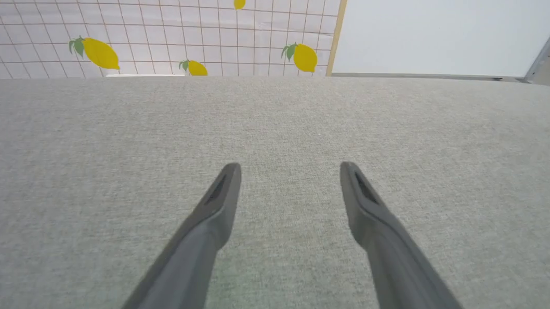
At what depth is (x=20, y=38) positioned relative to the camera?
63.4 centimetres

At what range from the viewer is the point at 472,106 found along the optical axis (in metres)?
0.28

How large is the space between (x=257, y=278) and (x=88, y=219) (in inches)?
3.75

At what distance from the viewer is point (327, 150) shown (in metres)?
0.19

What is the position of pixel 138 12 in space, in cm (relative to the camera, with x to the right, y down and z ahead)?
(-35.6, -37.1, 64.8)

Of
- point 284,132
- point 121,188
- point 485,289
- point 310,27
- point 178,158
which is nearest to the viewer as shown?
point 485,289

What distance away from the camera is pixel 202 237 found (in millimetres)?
76

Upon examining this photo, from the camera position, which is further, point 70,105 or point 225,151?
point 70,105

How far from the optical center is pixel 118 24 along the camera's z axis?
65.8cm

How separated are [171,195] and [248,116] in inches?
3.91

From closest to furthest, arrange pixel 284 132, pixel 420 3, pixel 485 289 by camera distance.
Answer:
pixel 485 289 < pixel 284 132 < pixel 420 3

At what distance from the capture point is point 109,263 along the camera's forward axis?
0.12 metres

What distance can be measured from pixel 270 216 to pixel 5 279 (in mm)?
125

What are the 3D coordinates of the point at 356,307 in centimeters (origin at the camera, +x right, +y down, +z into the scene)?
(3.6, 6.8, 11.0)

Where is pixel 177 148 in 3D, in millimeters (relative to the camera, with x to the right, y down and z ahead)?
(-69, -4, 180)

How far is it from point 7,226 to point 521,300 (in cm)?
26.4

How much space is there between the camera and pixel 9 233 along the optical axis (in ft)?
0.41

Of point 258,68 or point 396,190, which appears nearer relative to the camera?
point 396,190

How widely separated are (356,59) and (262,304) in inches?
41.59

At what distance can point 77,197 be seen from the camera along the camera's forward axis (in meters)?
0.14

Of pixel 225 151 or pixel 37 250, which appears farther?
pixel 225 151

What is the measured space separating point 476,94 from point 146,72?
0.80 metres

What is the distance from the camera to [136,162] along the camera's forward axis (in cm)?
16.7
